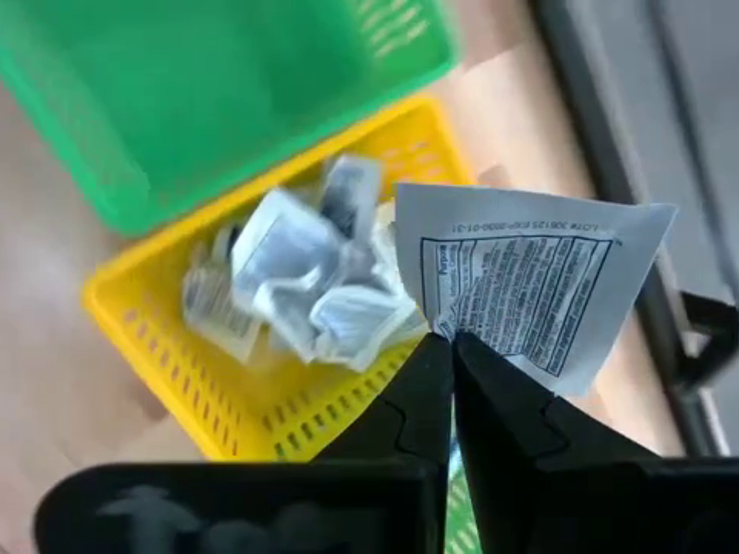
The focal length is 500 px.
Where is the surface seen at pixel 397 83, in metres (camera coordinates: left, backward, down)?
(-0.012, -0.206, -0.080)

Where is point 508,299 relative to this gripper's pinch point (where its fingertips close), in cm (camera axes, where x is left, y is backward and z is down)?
(-1.4, -1.1, -1.3)

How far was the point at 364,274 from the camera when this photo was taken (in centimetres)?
21.9

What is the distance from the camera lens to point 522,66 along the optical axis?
0.291 meters

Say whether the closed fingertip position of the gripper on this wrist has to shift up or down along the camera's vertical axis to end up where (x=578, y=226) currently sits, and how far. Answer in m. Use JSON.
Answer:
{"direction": "up", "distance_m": 0.030}

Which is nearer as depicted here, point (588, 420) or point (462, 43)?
point (588, 420)

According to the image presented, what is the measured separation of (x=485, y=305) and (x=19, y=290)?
0.204 metres

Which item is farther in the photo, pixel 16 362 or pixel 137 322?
pixel 16 362

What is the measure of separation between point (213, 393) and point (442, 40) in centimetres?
18.8

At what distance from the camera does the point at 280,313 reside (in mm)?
218

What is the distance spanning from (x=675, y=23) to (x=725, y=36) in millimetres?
245

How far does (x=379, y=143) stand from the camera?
0.250 metres

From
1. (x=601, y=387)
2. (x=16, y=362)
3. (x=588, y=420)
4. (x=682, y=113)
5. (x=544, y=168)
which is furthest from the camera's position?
(x=682, y=113)

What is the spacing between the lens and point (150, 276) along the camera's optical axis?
0.227 m

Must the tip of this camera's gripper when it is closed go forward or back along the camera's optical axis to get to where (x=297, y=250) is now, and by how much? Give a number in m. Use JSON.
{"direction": "forward", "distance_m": 0.099}

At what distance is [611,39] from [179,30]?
143.3 cm

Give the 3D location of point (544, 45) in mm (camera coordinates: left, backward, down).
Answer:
(-107, -294, -141)

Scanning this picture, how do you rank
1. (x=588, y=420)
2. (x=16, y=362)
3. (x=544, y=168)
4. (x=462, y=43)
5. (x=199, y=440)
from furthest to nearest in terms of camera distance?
(x=544, y=168) > (x=462, y=43) > (x=16, y=362) > (x=199, y=440) > (x=588, y=420)

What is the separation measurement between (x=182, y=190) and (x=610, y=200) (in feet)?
0.835

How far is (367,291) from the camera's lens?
22.0 centimetres

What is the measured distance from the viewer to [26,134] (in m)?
0.216

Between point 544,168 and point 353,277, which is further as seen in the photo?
point 544,168

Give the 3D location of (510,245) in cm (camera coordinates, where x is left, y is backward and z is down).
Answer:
(-3.3, -11.4, -0.7)

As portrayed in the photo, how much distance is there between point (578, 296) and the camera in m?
0.123

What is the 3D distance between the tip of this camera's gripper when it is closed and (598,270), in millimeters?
45

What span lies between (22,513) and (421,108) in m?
0.251

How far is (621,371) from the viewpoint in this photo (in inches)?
14.07
